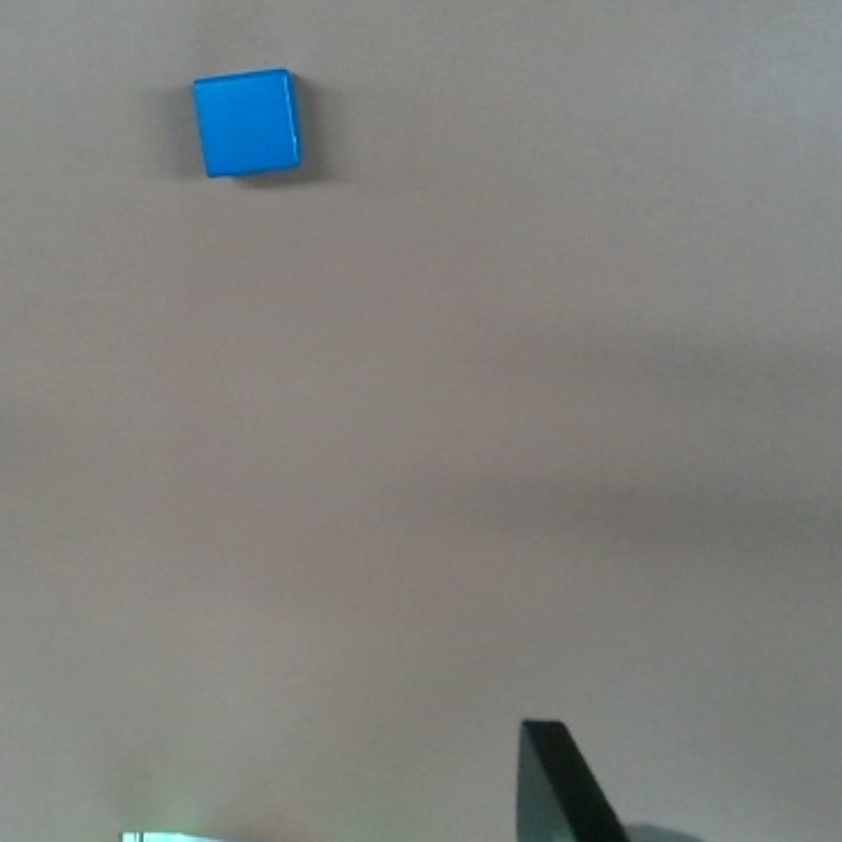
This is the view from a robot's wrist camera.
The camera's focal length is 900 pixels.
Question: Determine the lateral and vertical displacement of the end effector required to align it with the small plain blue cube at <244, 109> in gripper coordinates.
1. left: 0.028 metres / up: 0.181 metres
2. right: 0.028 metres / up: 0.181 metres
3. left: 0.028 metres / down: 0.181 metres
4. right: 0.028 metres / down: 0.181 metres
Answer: 1.

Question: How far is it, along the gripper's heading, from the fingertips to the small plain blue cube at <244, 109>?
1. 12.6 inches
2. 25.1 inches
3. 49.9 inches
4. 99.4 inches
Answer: 1.

